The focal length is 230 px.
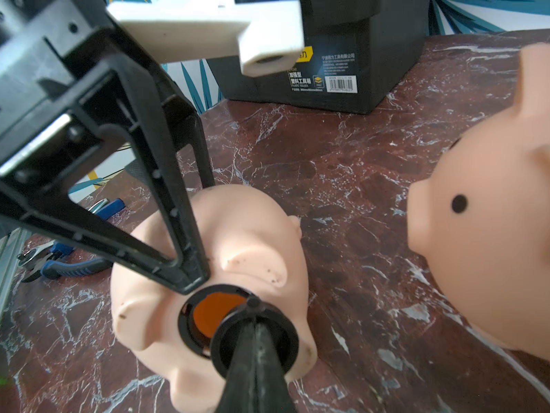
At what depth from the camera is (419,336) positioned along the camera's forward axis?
0.15 m

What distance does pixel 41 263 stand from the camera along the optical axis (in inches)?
11.40

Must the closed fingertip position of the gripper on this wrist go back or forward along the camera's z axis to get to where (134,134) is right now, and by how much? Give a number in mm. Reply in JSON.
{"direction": "back", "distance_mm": 26}

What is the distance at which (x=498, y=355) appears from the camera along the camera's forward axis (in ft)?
0.43

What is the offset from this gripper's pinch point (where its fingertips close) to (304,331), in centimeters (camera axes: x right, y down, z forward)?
(2.2, 0.6, 1.7)

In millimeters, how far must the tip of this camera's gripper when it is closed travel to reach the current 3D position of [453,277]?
89

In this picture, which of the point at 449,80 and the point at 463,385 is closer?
the point at 463,385

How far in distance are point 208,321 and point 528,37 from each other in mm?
442

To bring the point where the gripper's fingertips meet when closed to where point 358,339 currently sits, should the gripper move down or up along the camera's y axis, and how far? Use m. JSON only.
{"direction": "down", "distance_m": 0.028}

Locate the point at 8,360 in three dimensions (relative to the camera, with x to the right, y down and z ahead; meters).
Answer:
(-0.284, 0.153, 0.222)

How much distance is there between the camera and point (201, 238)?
0.337 feet

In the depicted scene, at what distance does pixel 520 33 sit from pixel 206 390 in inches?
18.60

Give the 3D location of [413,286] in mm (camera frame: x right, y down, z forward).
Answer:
(90, 49, 163)

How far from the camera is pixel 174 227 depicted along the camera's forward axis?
8.6 cm

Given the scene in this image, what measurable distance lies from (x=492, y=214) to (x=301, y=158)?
0.21 m

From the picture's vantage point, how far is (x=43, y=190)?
70 mm

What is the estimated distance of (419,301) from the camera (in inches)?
6.19

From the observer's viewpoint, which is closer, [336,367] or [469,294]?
[469,294]

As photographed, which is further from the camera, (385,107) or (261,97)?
(261,97)

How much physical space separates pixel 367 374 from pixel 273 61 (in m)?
0.17

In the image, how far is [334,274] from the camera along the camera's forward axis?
183mm

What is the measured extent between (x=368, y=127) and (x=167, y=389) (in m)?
0.31

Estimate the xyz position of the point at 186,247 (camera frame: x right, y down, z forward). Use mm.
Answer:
(-36, 15, 90)

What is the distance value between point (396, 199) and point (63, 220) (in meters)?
0.22

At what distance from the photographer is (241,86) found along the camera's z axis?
1.376 feet

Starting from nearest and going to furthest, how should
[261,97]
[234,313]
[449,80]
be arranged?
[234,313] → [449,80] → [261,97]

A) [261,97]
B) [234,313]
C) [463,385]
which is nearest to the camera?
[234,313]
